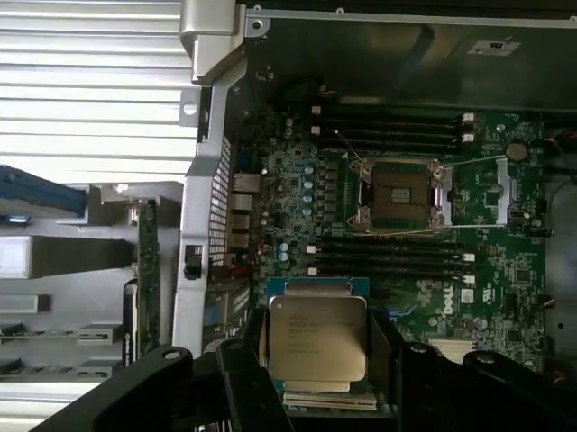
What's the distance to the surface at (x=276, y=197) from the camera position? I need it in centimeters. 35.7 centimeters
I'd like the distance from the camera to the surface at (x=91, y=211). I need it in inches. 13.4 inches
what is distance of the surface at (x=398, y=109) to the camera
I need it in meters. 0.360 meters
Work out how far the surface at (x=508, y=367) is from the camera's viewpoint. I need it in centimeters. 9.0 centimeters
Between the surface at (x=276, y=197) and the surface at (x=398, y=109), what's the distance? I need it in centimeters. 15.4 centimeters
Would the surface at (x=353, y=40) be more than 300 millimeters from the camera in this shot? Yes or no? no
